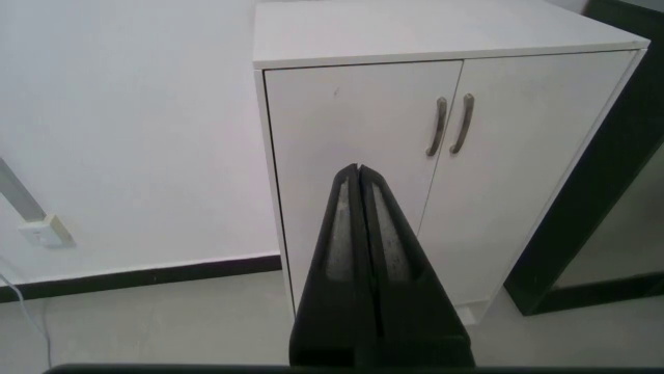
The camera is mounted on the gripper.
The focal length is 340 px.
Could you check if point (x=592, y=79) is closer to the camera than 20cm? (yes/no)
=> No
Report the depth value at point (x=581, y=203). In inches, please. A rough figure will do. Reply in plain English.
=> From the viewpoint of this photo, point (x=581, y=203) is 29in away.
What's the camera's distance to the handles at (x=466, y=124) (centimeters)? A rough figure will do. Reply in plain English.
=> The estimated depth of the handles at (x=466, y=124) from the camera is 48cm.
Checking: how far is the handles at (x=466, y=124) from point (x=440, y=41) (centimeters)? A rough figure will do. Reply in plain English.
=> The Euclidean distance from the handles at (x=466, y=124) to point (x=440, y=41) measures 12cm.
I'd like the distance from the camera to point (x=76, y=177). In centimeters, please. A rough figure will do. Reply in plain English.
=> From the viewpoint of this photo, point (x=76, y=177) is 77cm away.
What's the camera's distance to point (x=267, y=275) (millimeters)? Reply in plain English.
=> In camera coordinates, point (x=267, y=275) has a depth of 1071mm.
